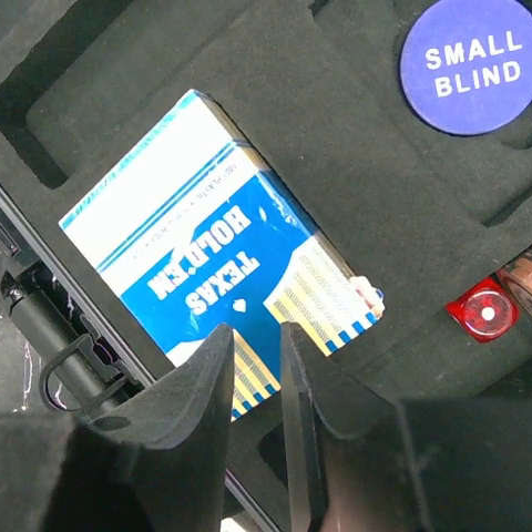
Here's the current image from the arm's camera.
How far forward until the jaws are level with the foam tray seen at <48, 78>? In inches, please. 3.7 in
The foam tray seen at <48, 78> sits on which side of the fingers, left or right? Left
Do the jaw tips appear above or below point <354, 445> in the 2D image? Above
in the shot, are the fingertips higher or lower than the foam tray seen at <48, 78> Lower
